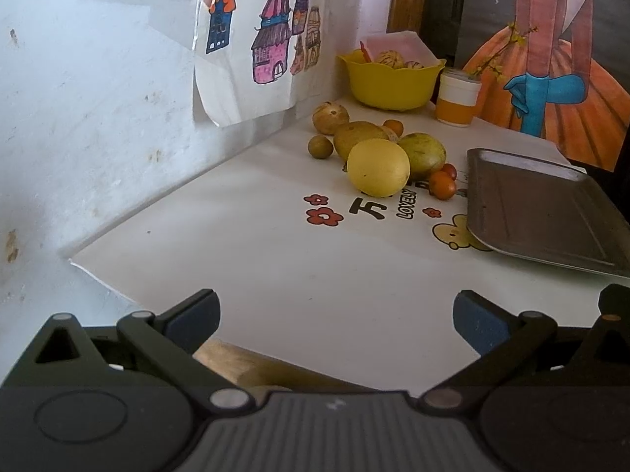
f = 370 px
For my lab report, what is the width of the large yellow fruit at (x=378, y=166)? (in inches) 2.3
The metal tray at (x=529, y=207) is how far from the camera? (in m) 0.377
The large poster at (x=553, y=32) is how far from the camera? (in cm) 81.6
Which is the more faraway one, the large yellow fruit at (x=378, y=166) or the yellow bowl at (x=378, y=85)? yellow bowl
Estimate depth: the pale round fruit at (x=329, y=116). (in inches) 19.6
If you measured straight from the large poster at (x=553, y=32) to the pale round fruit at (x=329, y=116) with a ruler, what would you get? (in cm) 79.2
